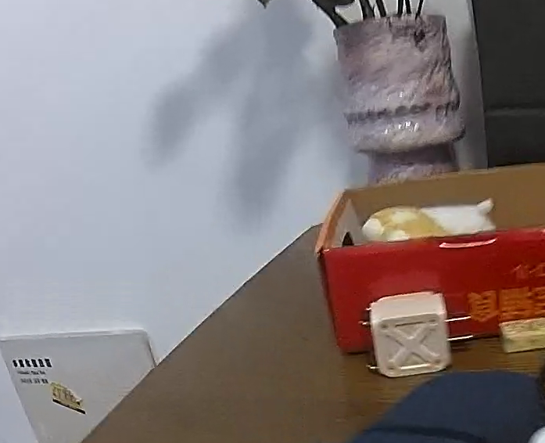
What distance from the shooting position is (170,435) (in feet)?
1.046

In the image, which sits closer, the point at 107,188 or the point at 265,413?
the point at 265,413

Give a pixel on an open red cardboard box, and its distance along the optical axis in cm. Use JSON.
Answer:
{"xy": [534, 285], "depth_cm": 32.6}

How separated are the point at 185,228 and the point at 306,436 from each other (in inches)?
24.42

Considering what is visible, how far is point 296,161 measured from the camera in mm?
784

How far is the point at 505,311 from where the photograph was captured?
1.096ft

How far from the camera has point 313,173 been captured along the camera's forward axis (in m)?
0.779

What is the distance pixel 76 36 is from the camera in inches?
34.43

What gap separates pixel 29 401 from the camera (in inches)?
45.13

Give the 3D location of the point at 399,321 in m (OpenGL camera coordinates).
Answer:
(0.070, -0.055, -0.314)

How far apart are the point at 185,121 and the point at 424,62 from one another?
37.8cm

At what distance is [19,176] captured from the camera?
3.253 feet

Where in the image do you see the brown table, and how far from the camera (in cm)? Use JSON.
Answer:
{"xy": [221, 402], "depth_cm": 34.2}

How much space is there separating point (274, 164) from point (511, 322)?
50.6 centimetres

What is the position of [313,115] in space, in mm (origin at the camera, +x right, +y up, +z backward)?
(49, 139, -760)

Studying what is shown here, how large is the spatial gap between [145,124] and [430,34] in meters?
0.452

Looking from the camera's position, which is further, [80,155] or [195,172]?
[80,155]

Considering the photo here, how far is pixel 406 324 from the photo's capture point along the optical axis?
12.35 inches

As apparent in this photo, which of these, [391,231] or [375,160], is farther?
[375,160]

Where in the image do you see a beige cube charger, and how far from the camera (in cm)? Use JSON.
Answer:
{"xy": [410, 336], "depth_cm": 31.5}
